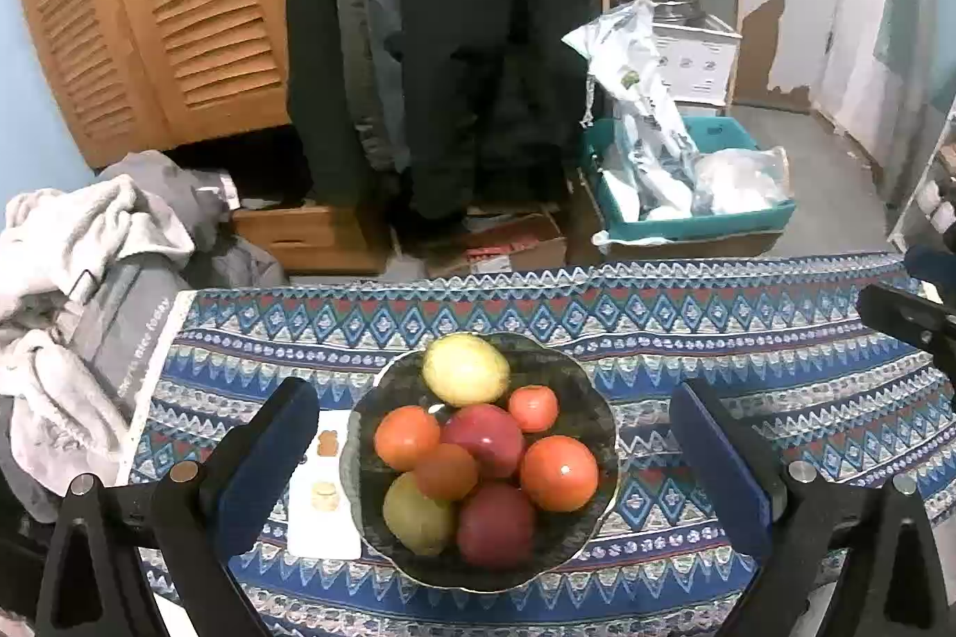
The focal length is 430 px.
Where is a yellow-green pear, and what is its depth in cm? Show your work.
Position in the image: (466, 368)
Edge pixels: (421, 375), (508, 364)
Size in pixels = √((508 − 421)² + (375 − 364)²) = 88 px
True size ≈ 7.9 cm
Distance from the camera = focal length × true size / size in pixels = 430 × 7.9 / 88 = 38.6 cm
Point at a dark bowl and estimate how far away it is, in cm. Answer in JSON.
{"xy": [584, 385], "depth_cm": 36.1}
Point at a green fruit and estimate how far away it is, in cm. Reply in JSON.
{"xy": [417, 515], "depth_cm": 28.5}
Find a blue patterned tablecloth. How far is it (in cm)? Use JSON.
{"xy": [806, 379], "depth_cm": 38.6}
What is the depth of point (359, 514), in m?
0.294
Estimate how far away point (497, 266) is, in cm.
81.8
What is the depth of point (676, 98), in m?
0.773
